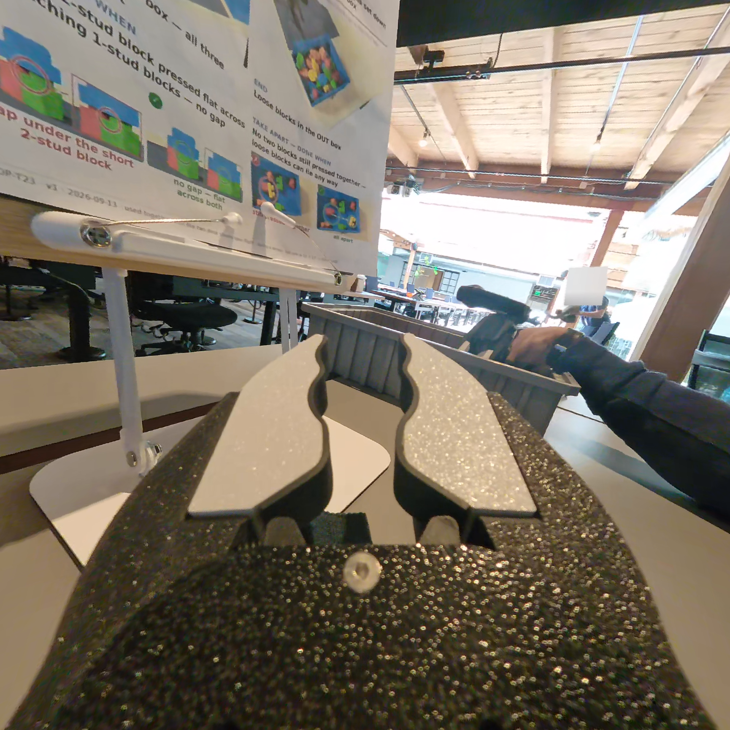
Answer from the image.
(1) For this image, determine the depth of point (703,14). No need to be exact.
Solution: About 8 feet.
(2) Where along the depth axis is point (526,116), counting from the camera? No need to be exact.
Solution: About 13 feet.
(3) Is point (610,326) less than 10 feet from the camera? Reply YES or NO.
Solution: YES.
(4) Range to point (713,143)? No need to be exact.
Solution: About 12 feet.
(5) Using depth, how far is point (713,143) from point (703,14)? No need to be exact.
Solution: About 7 feet.
(6) Is point (288,474) set back farther from the camera than point (63,418)? Reply YES or NO.
Solution: NO.
(7) I need to know: is point (294,368) over 0.18 feet from the camera? Reply YES or NO.
Solution: YES.
